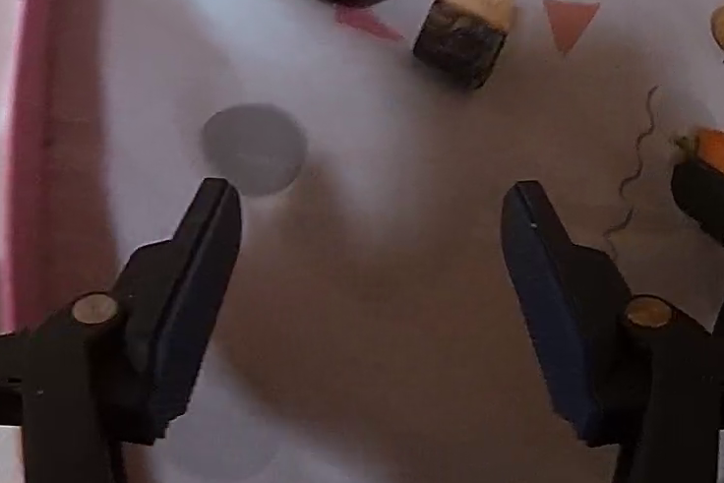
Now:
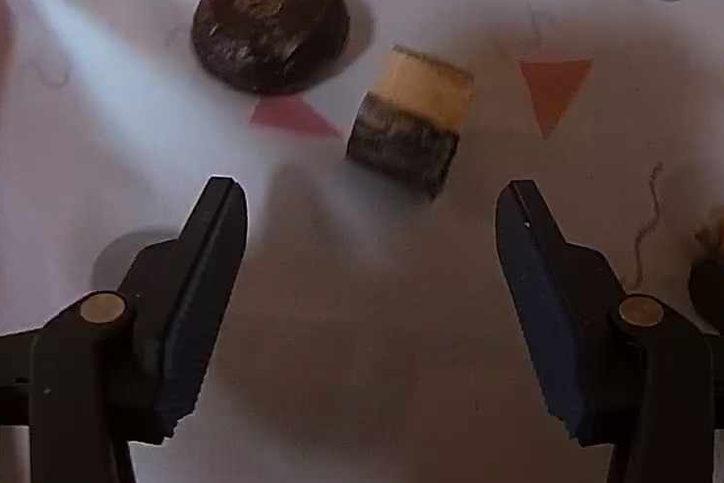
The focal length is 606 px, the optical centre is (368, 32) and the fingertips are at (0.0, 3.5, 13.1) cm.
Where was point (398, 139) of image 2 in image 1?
[460, 32]
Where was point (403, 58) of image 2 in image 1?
out of view
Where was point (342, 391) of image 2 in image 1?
[399, 250]
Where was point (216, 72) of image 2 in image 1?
out of view
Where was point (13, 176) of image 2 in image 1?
[120, 62]
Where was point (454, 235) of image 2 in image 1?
[491, 126]
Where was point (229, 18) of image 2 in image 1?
out of view
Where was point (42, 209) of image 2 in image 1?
[149, 88]
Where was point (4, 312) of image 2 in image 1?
[119, 172]
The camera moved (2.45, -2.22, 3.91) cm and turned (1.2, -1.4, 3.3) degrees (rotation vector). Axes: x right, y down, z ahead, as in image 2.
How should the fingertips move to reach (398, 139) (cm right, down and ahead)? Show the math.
Same point in image 1: (460, 32)
Lens distortion: small
With the camera's turn undone = (460, 32) rotated by (-1.2, 1.4, -3.3) degrees = (475, 39)
Shift in y = 39 − 139 = -100 px
Pixels from centre = 39 − 32 = 7 px
Depth = (focal length × move down − pixels from centre × move ahead) ÷ shift = (606 × (-2.22) − 7 × 3.91) ÷ (-100) = (-1345.32 − 27.37) ÷ (-100) = -1372.69 ÷ (-100) = 13.7 cm
Right of the camera = (x − centre x) × depth ÷ focal length = (398 − 368) × 13.7 ÷ 606 = 0.7 cm
Down from the camera = (y − centre y) × depth ÷ focal length = (139 − 32) × 13.7 ÷ 606 = 2.4 cm
From the fingertips = (right, down, depth) − fingertips = (0.7, 2.4, 13.7) − (0.0, 3.5, 13.1) = (0.7, -1.1, 0.6) cm
Between the fingers? maybe
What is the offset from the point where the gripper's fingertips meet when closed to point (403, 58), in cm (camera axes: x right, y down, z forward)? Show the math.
Same point in image 1: out of view, so can't triangulate
Depth ≈ 15.1 cm
Right of the camera = (x − centre x) × depth ÷ focal length = (403 − 368) × 15.1 ÷ 606 = 0.9 cm
Down from the camera = (y − centre y) × depth ÷ focal length = (58 − 32) × 15.1 ÷ 606 = 0.6 cm
From the fingertips = (right, down, depth) − fingertips = (0.9, 0.6, 15.1) − (0.0, 3.5, 13.1) = (0.9, -2.9, 2.0) cm
Between the fingers? no
